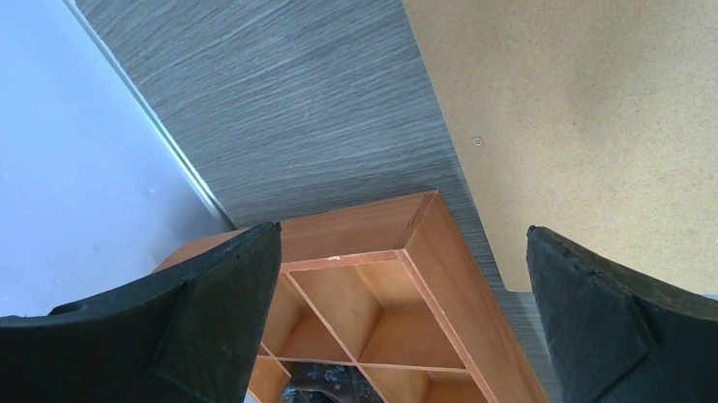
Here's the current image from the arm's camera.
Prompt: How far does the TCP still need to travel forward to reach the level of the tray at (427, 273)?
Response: About 0.013 m

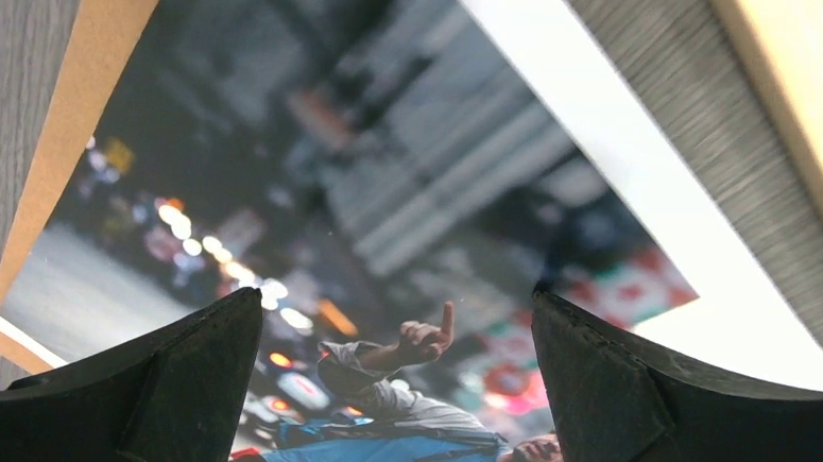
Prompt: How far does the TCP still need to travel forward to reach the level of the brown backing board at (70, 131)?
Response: About 0.048 m

